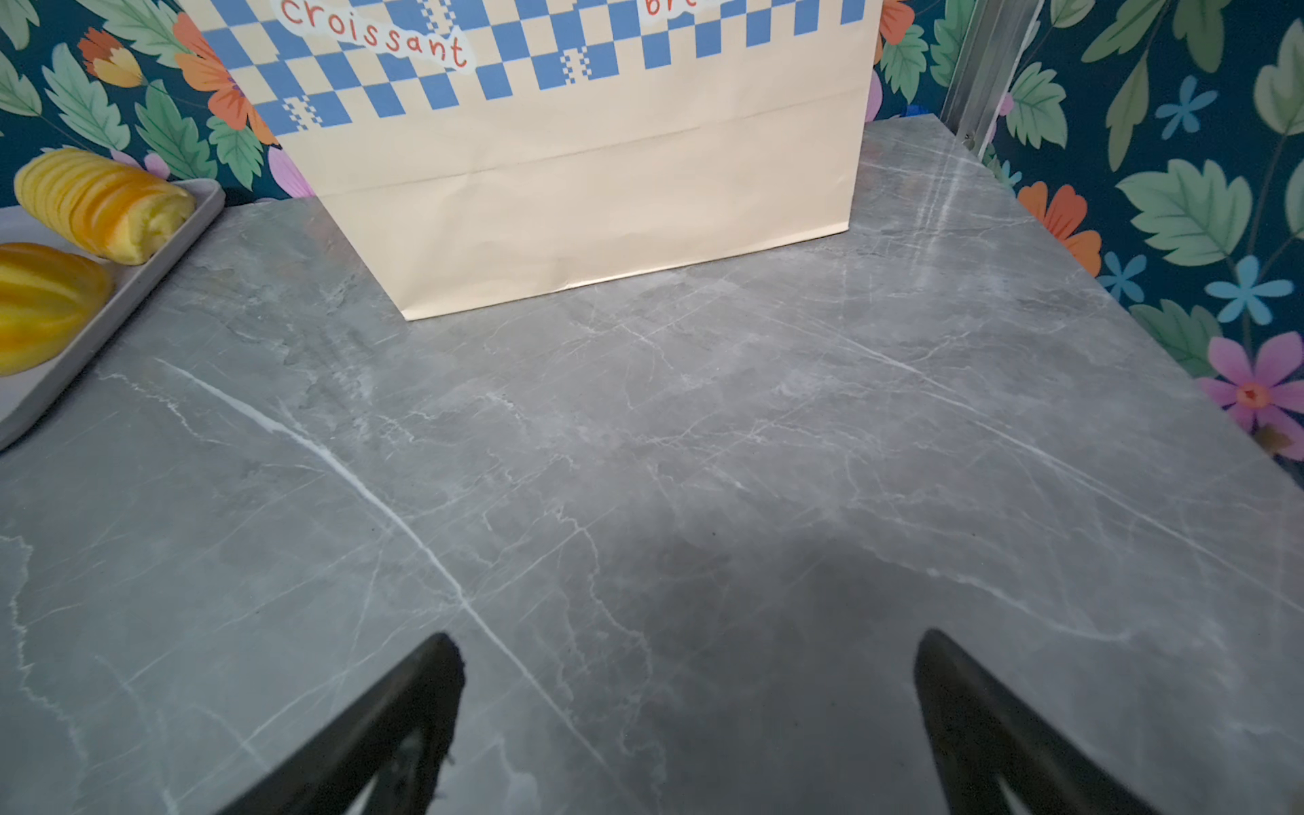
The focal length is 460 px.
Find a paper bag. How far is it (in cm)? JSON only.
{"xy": [527, 148], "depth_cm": 21.6}
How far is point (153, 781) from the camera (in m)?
0.146
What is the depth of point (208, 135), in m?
0.362
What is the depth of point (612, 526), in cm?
18.6
